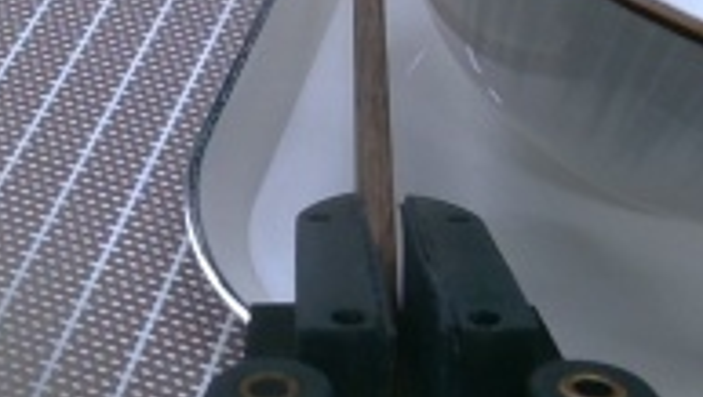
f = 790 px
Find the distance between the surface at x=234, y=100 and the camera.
5.3 in.

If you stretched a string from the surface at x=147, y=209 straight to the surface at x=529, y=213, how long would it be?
2.7 in.

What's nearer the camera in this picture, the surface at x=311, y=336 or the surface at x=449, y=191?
The surface at x=311, y=336.

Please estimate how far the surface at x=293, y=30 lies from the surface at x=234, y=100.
1.1 in.

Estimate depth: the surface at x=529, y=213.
5.7 in.

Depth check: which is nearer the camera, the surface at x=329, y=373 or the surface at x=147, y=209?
The surface at x=329, y=373.

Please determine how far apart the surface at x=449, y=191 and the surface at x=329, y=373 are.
2.9 in.

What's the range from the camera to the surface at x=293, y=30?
6.2 in.

